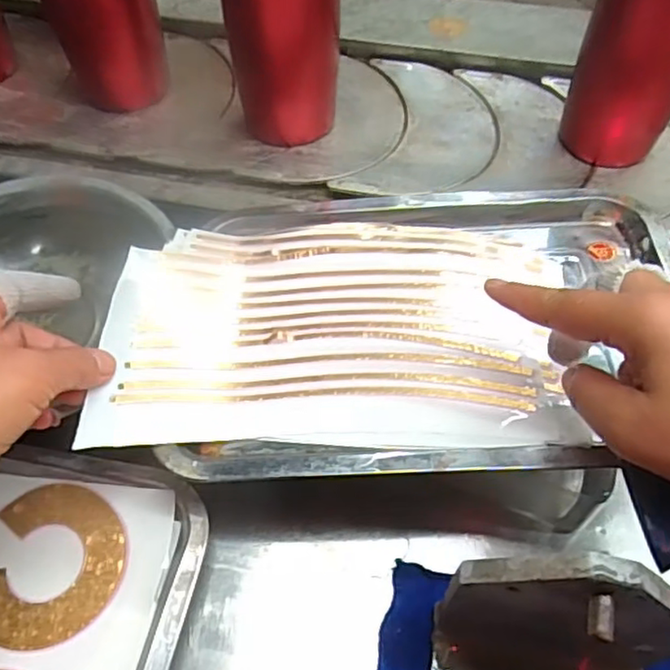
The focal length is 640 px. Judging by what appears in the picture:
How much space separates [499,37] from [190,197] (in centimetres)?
33.5

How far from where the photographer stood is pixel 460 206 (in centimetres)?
44.2

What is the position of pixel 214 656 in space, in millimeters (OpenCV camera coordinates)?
(-63, 167, 334)

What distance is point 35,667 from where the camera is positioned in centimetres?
32.0

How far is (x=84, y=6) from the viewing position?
0.487 m

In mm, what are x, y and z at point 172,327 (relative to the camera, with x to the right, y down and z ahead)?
(-95, -5, 378)

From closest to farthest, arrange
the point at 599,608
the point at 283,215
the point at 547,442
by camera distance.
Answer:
the point at 599,608 < the point at 547,442 < the point at 283,215

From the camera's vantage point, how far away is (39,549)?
35.5 cm

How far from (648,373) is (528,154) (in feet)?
1.064

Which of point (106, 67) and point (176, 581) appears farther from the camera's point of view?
point (106, 67)

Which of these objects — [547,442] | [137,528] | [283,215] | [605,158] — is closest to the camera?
[547,442]

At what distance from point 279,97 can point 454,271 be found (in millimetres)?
205

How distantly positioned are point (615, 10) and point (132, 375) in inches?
15.79

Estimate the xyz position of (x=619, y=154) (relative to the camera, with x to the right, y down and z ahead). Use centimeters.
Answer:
(22.0, -14.0, 49.8)

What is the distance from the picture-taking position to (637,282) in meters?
0.283

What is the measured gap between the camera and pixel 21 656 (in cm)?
32.4

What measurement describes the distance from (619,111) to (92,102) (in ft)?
1.389

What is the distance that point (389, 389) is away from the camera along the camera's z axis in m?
0.358

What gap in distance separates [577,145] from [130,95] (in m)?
0.373

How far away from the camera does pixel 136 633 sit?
32.8cm

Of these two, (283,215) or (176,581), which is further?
(283,215)

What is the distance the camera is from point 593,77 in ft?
1.576

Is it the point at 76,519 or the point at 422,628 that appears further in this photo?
the point at 76,519
